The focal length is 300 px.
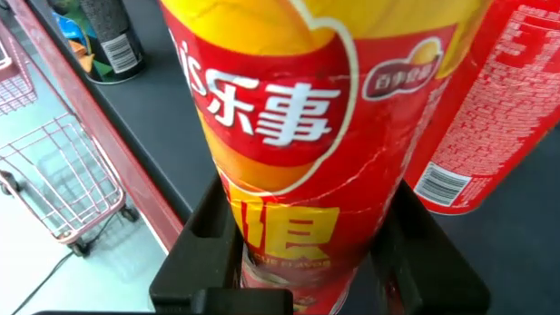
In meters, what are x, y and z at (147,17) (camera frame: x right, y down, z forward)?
(-0.178, -0.188, 0.400)

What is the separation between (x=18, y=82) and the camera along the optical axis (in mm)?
753

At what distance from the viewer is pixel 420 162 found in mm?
196

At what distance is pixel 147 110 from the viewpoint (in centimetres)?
28.1

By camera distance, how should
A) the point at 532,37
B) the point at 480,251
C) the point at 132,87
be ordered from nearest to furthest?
the point at 532,37 < the point at 480,251 < the point at 132,87

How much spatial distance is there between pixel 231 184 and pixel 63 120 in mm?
1794

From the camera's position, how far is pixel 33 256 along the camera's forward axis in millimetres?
1136

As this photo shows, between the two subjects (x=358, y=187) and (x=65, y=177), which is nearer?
(x=358, y=187)

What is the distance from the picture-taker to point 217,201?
0.307 ft

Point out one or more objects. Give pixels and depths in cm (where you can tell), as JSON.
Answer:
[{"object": "wire cart", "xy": [51, 178]}, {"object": "can", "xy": [297, 132], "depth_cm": 5.2}]

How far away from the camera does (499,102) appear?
0.461 ft

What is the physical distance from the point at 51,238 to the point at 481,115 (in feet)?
4.39

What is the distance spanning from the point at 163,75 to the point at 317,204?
298 millimetres

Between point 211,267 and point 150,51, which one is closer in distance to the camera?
point 211,267

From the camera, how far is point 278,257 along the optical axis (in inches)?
3.28

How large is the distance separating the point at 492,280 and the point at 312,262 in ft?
0.54

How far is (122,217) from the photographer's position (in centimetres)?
122.4

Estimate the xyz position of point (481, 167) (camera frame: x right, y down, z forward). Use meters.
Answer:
(0.116, 0.006, 0.172)
